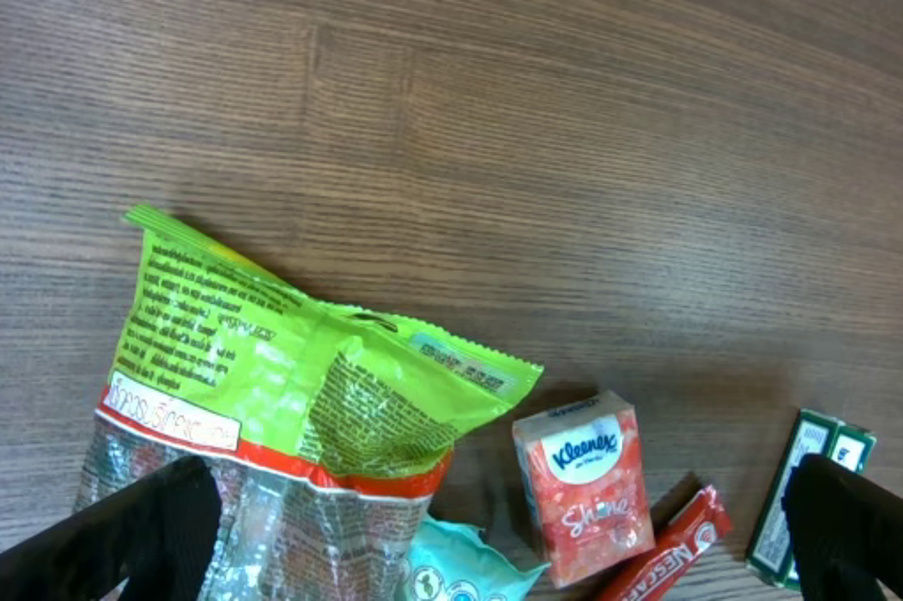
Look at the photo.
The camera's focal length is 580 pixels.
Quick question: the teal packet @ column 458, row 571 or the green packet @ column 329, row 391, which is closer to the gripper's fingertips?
The green packet

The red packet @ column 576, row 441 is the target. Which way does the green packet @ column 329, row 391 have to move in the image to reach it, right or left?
Right

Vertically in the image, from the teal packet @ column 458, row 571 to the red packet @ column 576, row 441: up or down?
Up

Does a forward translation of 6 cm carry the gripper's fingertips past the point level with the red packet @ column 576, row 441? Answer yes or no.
No

